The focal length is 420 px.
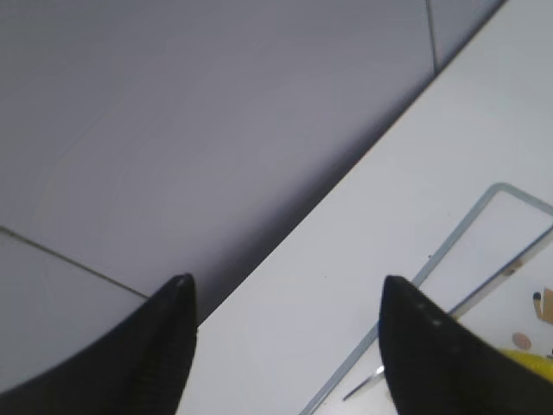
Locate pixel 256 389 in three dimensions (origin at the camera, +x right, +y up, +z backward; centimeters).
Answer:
(-2.0, -17.2, -37.7)

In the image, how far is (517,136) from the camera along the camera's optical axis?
16.13 inches

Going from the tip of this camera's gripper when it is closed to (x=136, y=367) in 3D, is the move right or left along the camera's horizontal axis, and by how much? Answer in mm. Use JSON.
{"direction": "left", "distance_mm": 28}

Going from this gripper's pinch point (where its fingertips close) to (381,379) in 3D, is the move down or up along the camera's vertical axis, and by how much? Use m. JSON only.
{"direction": "down", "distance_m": 0.115}

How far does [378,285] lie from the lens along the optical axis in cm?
38.5

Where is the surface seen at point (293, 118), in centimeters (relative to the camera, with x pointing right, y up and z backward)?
(1.4, 7.2, -40.2)

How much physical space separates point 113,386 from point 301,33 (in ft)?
1.09

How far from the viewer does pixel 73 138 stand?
284 millimetres

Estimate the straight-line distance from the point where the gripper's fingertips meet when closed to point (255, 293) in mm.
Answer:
312

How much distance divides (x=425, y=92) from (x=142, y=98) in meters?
0.32

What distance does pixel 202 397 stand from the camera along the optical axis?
39.0 centimetres

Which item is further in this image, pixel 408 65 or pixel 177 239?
pixel 408 65

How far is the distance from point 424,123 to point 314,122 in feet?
0.40

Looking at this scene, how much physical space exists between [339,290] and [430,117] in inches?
8.27

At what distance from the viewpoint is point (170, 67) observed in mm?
298

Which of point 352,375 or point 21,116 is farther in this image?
point 352,375

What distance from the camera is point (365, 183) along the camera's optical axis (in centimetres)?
44.2

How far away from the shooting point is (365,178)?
44.5 centimetres

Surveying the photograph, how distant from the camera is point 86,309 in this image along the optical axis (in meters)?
0.37

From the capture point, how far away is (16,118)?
0.26 m

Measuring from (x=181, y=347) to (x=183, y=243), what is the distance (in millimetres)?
303

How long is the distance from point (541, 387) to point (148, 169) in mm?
306

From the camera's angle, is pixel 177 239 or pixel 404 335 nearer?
pixel 404 335

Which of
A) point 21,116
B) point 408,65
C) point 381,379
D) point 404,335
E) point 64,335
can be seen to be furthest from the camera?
point 408,65

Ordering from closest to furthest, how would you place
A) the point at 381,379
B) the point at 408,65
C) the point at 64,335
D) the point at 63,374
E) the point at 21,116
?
the point at 63,374
the point at 21,116
the point at 381,379
the point at 64,335
the point at 408,65

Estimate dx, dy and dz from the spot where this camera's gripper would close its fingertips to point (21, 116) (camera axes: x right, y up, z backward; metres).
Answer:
(-0.157, 0.080, -0.136)

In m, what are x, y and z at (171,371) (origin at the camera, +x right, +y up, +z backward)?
(-0.025, -0.041, -0.099)
